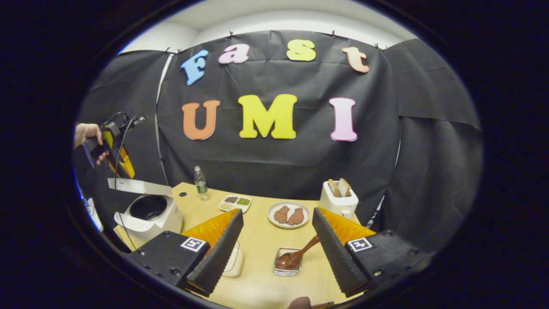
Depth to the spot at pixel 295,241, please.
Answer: The spot at pixel 295,241 has a depth from the camera of 452 millimetres.
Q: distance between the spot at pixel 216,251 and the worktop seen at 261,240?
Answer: Measured in 3D, the distance from the spot at pixel 216,251 to the worktop seen at 261,240 is 506 millimetres.
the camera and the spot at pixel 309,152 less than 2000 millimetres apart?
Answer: yes
